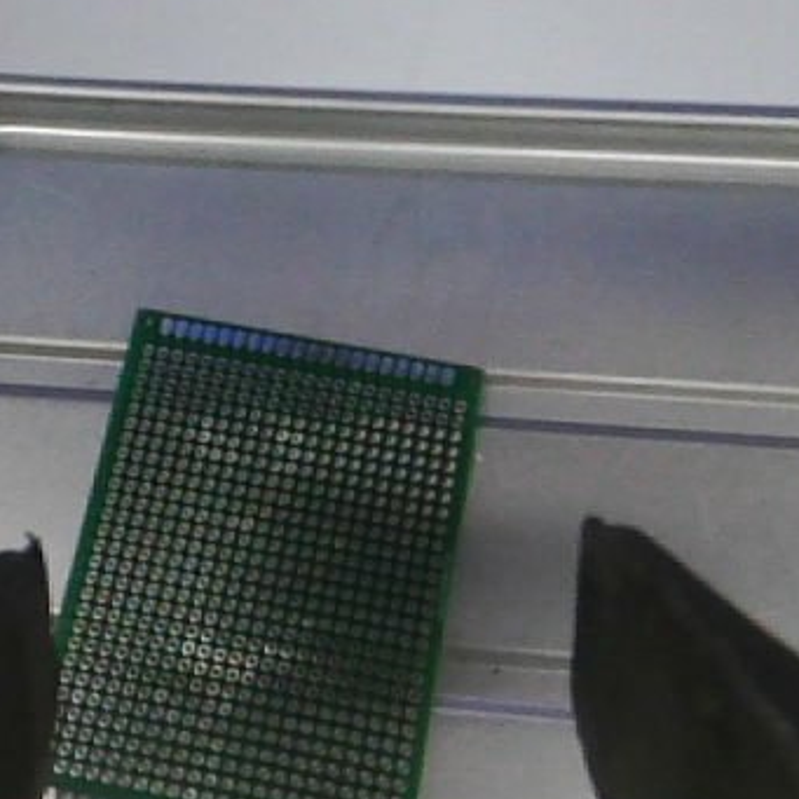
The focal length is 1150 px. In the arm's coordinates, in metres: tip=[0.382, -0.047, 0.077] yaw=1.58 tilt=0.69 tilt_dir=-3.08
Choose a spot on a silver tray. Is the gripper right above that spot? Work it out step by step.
Silver tray: pixel (753, 326)
Spot straight below the gripper: (337, 654)
Error right in the image ≈ 0.071 m
Error up in the image ≈ 0.051 m
Image right, in the arm's axes = (cos(yaw), sin(yaw)) = (cos(1.58), sin(1.58)) = (-0.009, 1.000)
Image up, in the arm's axes = (-sin(yaw), cos(yaw)) = (-1.000, -0.009)
Move = error right × image right + error up × image up = 0.071 × (-0.009, 1.000) + 0.051 × (-1.000, -0.009) = (-0.052, 0.071) m
Goal = tip + move = (0.382, -0.047) + (-0.052, 0.071) = (0.330, 0.024) m
Length of the move = √((-0.052)² + 0.071²) = 0.088 m
Lined up (within 0.02 m)? 0.088 ≥ 0.02, so no
